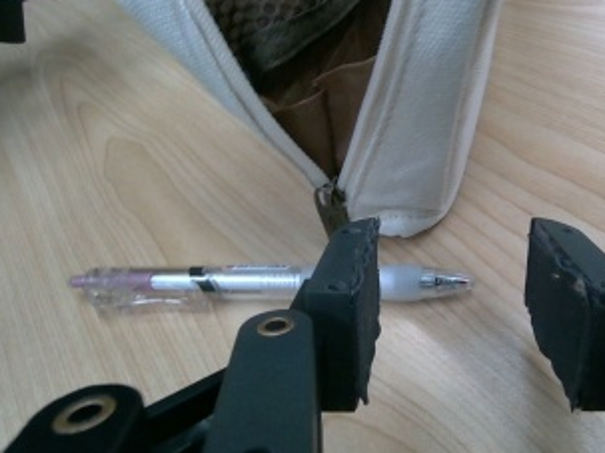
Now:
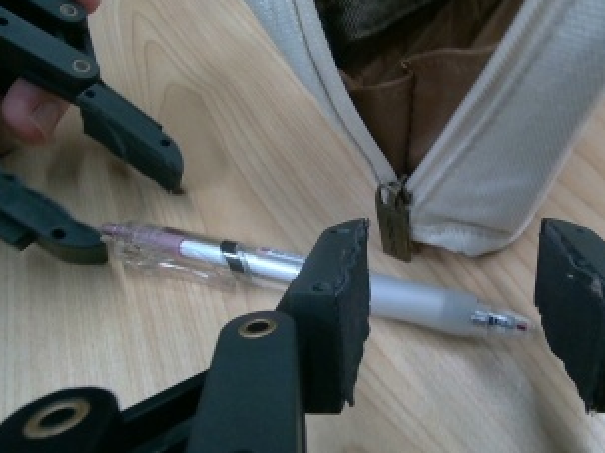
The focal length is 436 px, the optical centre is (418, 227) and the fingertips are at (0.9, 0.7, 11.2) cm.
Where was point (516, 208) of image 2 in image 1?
[431, 186]
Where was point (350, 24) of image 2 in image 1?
[262, 57]
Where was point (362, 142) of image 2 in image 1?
[292, 154]
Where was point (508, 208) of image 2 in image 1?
[425, 187]
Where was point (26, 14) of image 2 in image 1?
out of view
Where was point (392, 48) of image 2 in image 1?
[306, 71]
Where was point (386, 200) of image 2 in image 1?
[324, 202]
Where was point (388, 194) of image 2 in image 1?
[324, 196]
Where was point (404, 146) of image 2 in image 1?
[330, 152]
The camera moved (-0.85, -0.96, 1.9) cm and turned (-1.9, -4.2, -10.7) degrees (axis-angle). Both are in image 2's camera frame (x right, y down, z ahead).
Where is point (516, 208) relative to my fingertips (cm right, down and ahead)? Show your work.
Match in image 1: (431, 186)
Lens distortion: small
Corrected for the turn = (431, 186) rotated by (1.9, 4.2, 10.7) degrees = (472, 177)
Disparity in x = 472 - 516 = -44 px
Pixels from centre = 472 - 418 = 54 px
Depth = (focal length × move right - pixels from centre × move ahead) / disparity = (436 × (-0.85) - 54 × 1.9) / (-44) = (-370.6 - 102.6) / (-44) = -473.2 / (-44) = 10.8 cm
Right of the camera = (x - centre x) × depth / focal length = (516 - 418) × 10.8 / 436 = 2.4 cm
Down from the camera = (y - centre y) × depth / focal length = (208 - 227) × 10.8 / 436 = -0.5 cm
From the fingertips = (right, down, depth) - fingertips = (2.4, -0.5, 10.8) - (0.9, 0.7, 11.2) = (1.5, -1.2, -0.4) cm
Between the fingers? maybe
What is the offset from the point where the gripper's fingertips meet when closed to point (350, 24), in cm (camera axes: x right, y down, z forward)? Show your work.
Match in image 1: (262, 57)
Lens distortion: small
Corrected for the turn = (262, 57) rotated by (1.9, 4.2, 10.7) degrees = (330, 21)
Disparity in x = 330 - 350 = -20 px
Pixels from centre = 330 - 418 = -88 px
Depth = (focal length × move right - pixels from centre × move ahead) / disparity = (436 × (-0.85) - (-88) × 1.9) / (-20) = (-370.6 - (-167.2)) / (-20) = -203.4 / (-20) = 10.2 cm
Right of the camera = (x - centre x) × depth / focal length = (350 - 418) × 10.2 / 436 = -1.6 cm
Down from the camera = (y - centre y) × depth / focal length = (24 - 227) × 10.2 / 436 = -4.7 cm
From the fingertips = (right, down, depth) - fingertips = (-1.6, -4.7, 10.2) - (0.9, 0.7, 11.2) = (-2.5, -5.4, -1.0) cm
Between the fingers? no
